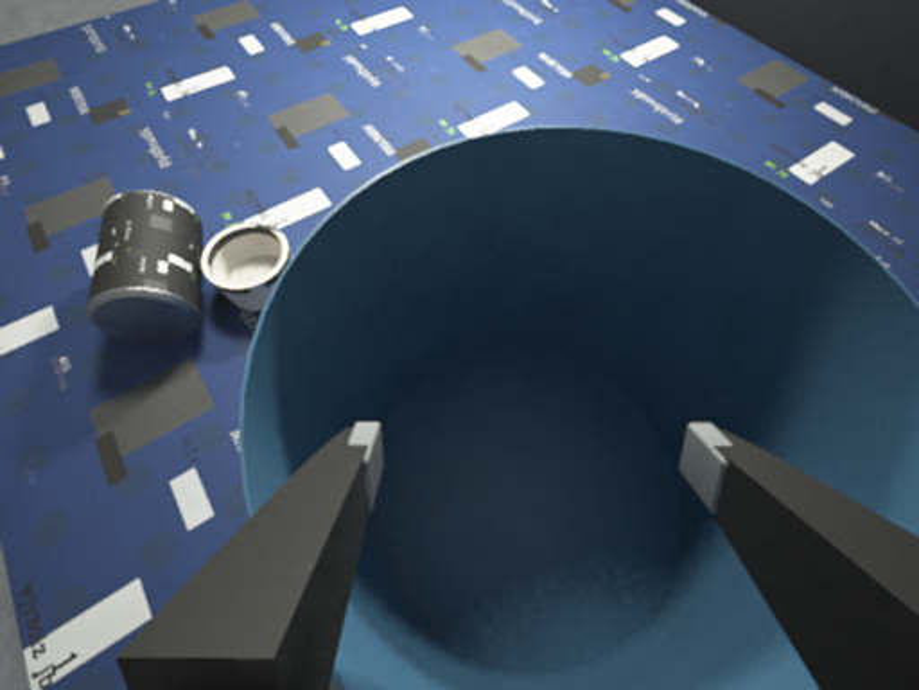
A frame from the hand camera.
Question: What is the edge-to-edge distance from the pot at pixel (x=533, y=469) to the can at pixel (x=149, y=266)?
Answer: 17.4cm.

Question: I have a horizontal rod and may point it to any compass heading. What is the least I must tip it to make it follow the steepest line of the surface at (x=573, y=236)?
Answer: 89°.

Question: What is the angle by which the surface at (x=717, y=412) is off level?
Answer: 89°.

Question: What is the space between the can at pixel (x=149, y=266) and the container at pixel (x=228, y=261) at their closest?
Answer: 0.6cm.

